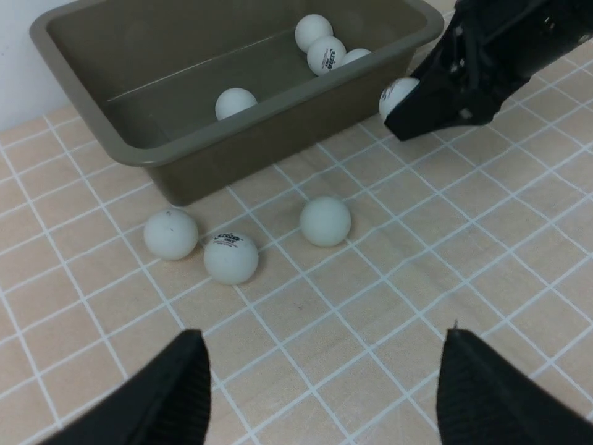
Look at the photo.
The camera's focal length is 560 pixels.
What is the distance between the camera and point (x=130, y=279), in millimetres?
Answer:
The range from the camera to point (x=130, y=279) is 435 millimetres.
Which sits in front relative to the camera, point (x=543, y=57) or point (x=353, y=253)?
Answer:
Of point (x=543, y=57) and point (x=353, y=253), the shallower in depth is point (x=543, y=57).
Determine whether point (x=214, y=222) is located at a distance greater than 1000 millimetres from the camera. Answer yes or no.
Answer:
No.
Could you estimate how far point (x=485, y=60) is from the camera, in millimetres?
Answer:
In camera coordinates, point (x=485, y=60) has a depth of 334 millimetres.
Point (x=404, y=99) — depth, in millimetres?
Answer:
Point (x=404, y=99) sits 372 millimetres from the camera.
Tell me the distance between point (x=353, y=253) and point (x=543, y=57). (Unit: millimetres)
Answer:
The distance of point (x=353, y=253) from point (x=543, y=57) is about 197 millimetres.
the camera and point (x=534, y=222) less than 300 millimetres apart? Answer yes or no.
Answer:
No.
